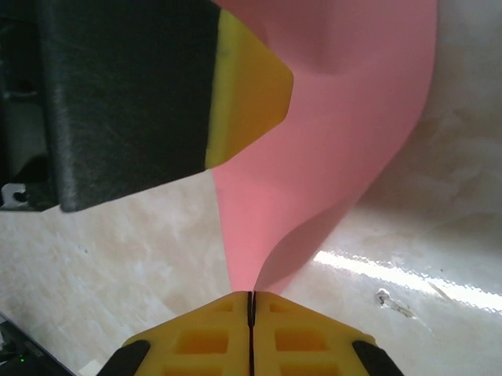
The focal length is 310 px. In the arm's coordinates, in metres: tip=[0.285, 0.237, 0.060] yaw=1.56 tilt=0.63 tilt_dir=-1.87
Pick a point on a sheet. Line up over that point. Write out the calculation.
Sheet: pixel (329, 117)
Spot straight below the gripper: (318, 246)
Offset right in the image ≈ 0.001 m
Offset up in the image ≈ 0.054 m
Image right, in the arm's axes = (cos(yaw), sin(yaw)) = (cos(1.56), sin(1.56)) = (0.011, 1.000)
Image up, in the arm's axes = (-sin(yaw), cos(yaw)) = (-1.000, 0.011)
Move = offset right × image right + offset up × image up = 0.001 × (0.011, 1.000) + 0.054 × (-1.000, 0.011) = (-0.054, 0.002) m
Target = tip + move = (0.285, 0.237) + (-0.054, 0.002) = (0.231, 0.239) m
Length of the move = √((-0.054)² + 0.002²) = 0.054 m
Already lined up (within 0.02 m)? 0.054 ≥ 0.02, so no
